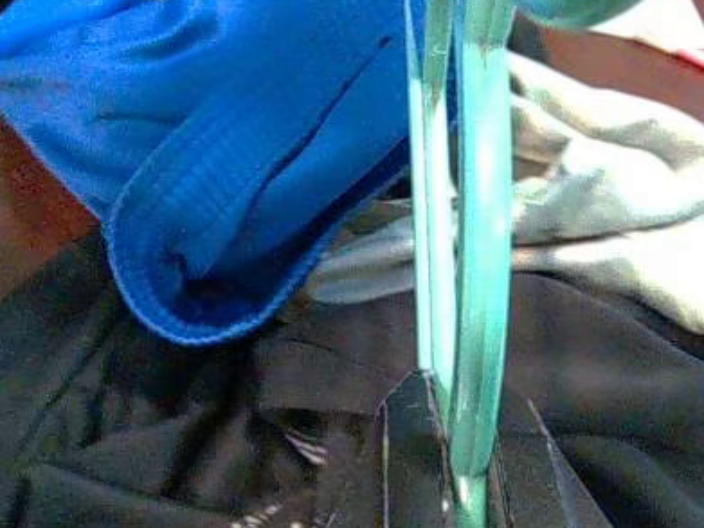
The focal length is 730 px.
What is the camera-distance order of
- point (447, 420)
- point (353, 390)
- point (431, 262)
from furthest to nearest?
point (353, 390) → point (431, 262) → point (447, 420)

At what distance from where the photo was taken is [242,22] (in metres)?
0.232

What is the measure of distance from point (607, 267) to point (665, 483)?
6.8cm

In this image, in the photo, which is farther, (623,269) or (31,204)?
(31,204)

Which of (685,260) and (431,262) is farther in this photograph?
(685,260)

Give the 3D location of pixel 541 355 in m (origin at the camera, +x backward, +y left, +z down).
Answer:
(-0.212, -0.056, 0.027)

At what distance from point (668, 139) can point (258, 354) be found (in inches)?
6.57

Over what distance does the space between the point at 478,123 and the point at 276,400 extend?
180mm

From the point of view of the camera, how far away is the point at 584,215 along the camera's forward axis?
0.781 ft

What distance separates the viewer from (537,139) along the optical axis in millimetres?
268

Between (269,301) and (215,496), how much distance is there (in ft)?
0.234

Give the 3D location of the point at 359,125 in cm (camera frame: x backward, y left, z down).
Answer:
(-22.8, -0.2, -4.3)

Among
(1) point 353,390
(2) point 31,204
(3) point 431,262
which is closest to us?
(3) point 431,262

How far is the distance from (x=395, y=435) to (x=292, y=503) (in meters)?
0.165

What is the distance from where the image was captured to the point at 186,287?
243 millimetres

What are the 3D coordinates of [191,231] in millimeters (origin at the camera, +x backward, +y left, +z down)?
(-235, 51, -10)

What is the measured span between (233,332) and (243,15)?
0.325 ft

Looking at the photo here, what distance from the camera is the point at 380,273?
0.843ft

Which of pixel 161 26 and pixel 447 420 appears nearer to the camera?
pixel 447 420

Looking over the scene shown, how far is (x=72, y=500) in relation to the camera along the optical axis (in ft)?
0.769

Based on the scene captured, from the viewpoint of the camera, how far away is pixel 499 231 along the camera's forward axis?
0.228 feet

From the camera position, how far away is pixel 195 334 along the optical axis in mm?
231

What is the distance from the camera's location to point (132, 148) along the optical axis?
0.255 metres
